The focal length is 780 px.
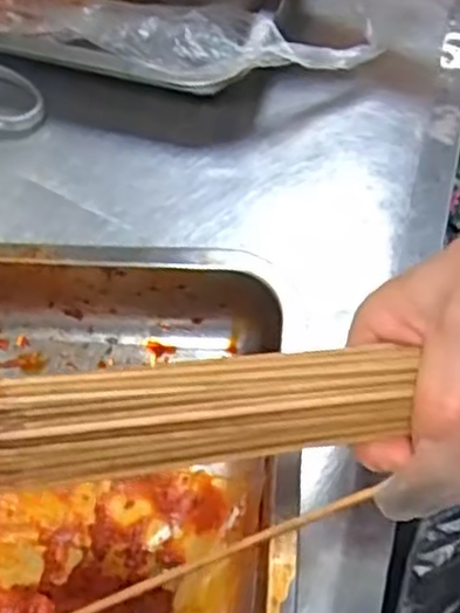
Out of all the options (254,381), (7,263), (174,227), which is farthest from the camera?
(174,227)

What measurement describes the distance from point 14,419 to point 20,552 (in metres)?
0.128

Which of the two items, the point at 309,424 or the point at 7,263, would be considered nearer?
the point at 309,424

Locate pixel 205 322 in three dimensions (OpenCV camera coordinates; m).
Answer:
(-0.013, 0.008, 0.401)

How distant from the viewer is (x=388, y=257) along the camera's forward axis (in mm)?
443

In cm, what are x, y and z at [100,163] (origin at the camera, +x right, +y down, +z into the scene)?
(-8.1, -9.0, 47.8)

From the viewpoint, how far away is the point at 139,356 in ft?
1.350

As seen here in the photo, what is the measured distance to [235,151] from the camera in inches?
18.60

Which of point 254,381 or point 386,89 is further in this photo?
point 386,89

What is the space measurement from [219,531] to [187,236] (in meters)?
0.169

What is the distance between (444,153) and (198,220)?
154 millimetres

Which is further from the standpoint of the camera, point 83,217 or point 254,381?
point 83,217

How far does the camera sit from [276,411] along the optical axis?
0.281 meters

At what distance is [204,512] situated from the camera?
0.367 meters

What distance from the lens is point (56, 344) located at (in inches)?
16.32

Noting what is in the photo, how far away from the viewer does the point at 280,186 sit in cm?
45.7

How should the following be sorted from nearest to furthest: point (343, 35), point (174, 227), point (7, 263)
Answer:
point (7, 263) < point (174, 227) < point (343, 35)

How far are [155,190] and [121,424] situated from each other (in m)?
0.217

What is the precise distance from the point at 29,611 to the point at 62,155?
0.993 ft

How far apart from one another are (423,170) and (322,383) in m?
0.227

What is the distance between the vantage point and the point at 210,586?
355 millimetres

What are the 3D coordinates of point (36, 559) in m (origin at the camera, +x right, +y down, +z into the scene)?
(-0.090, 0.117, 0.370)

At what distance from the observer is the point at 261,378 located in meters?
0.283
